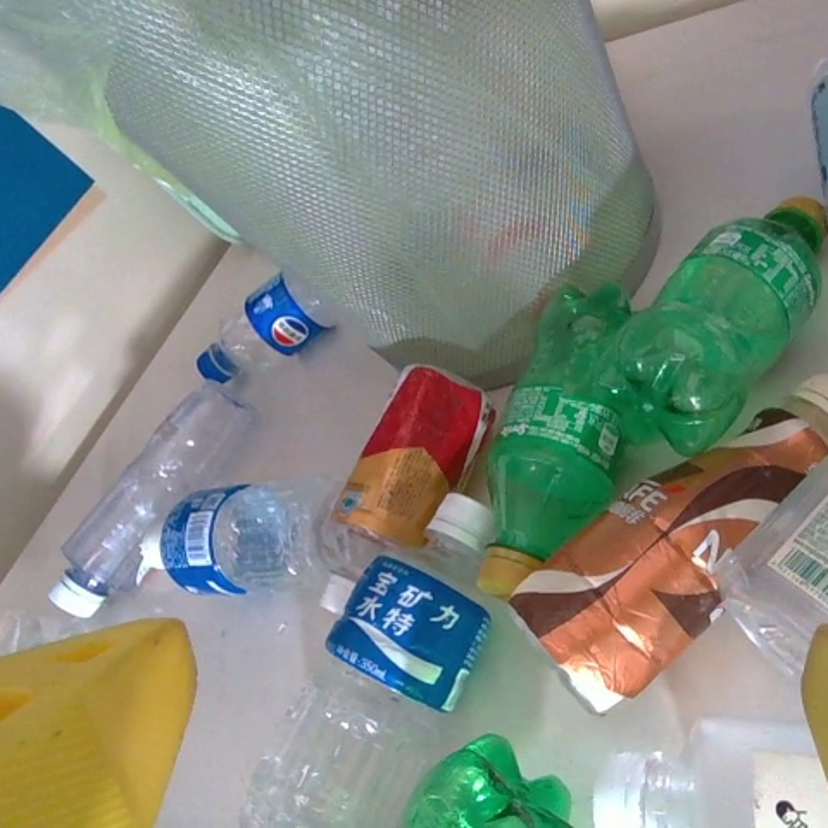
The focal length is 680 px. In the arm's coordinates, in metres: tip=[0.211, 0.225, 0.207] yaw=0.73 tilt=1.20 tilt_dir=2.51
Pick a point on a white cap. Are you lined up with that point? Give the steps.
White cap: pixel (464, 521)
Going straight down, the gripper lands at: (731, 808)
Error right in the picture ≈ -0.098 m
Error up in the picture ≈ 0.125 m
Picture right, in the arm's axes = (cos(yaw), sin(yaw)) = (cos(0.73), sin(0.73)) = (0.745, 0.667)
Picture up, in the arm's axes = (-sin(yaw), cos(yaw)) = (-0.667, 0.745)
Move = error right * picture right + error up * picture up = -0.098 * (0.745, 0.667) + 0.125 * (-0.667, 0.745) = (-0.156, 0.028) m
New position = tip + move = (0.211, 0.225) + (-0.156, 0.028) = (0.055, 0.253) m
Length of the move = sqrt((-0.156)^2 + 0.028^2) = 0.158 m
Lined up (within 0.02 m)? 0.158 >= 0.02, so no
